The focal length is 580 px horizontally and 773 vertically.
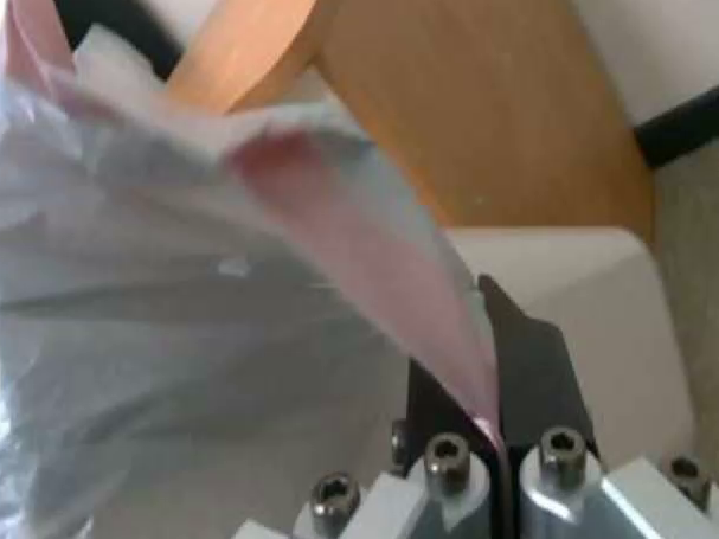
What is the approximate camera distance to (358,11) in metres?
0.359

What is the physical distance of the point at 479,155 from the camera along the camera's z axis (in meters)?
0.423

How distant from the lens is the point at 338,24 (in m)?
0.345

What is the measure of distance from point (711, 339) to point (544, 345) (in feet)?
1.740

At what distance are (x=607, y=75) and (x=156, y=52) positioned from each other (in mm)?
594

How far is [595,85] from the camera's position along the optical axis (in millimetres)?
607

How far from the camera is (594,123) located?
1.921 feet

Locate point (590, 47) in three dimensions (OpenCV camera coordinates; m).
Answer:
(0.261, -0.188, 0.618)

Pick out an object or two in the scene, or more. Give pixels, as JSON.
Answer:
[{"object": "trash can", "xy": [599, 323]}, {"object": "bag", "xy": [164, 300]}]

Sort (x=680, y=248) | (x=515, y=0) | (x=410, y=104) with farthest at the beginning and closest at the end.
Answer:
(x=680, y=248) → (x=515, y=0) → (x=410, y=104)

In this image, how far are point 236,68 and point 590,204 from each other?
343mm

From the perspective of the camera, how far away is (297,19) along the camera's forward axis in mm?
340

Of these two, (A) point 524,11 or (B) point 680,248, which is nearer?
(A) point 524,11

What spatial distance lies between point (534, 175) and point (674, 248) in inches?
10.14

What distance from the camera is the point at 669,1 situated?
56.3cm

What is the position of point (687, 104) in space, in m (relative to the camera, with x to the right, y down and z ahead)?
(0.383, -0.145, 0.625)

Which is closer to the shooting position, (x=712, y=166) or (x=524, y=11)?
(x=524, y=11)

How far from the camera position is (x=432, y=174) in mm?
382
